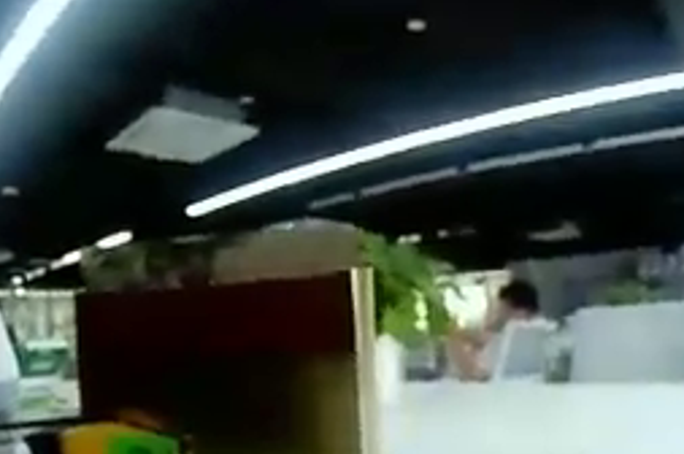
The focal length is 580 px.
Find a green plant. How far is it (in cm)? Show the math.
Position in the image: (412, 279)
Edges: (401, 240), (421, 341)
Size in the image = √((421 − 401)² + (341 − 240)²) = 103 px
Actual size ≈ 18.2 cm
Depth = focal length × actual size ÷ size in the image = 580 × 18.2 ÷ 103 = 102.5 cm
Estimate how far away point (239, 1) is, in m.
2.94
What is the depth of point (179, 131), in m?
4.11
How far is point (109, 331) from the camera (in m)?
0.23
